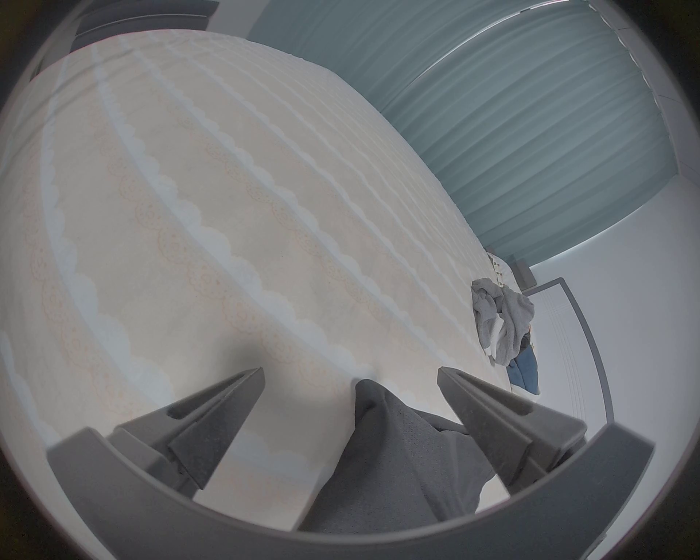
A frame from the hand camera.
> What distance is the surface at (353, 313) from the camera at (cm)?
About 15.3 centimeters from the camera.
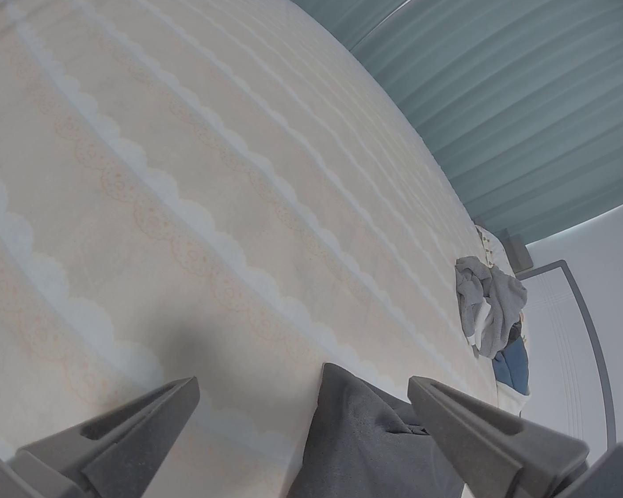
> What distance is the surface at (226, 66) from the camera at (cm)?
About 20.5 centimeters from the camera.
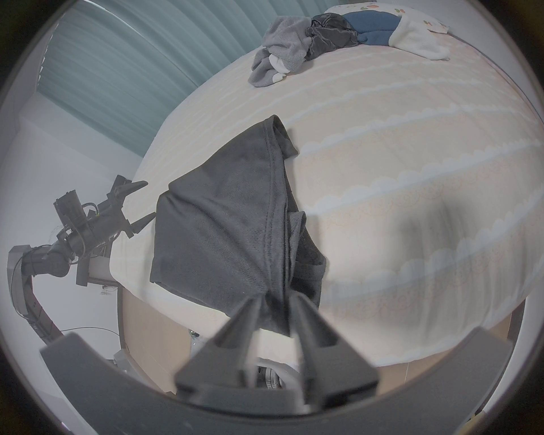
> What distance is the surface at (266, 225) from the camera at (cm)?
About 15.5 centimeters from the camera.
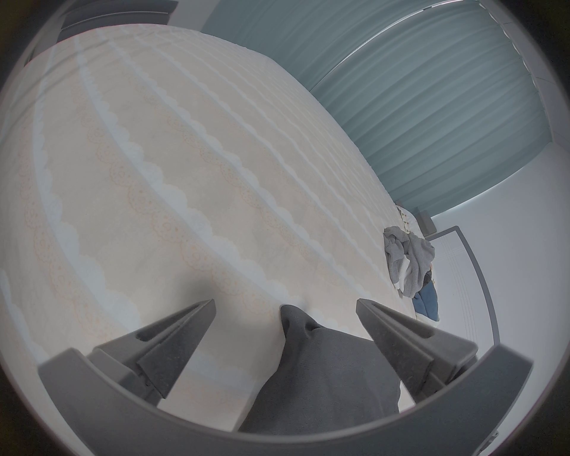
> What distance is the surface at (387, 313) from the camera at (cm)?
About 6.5 centimeters from the camera.
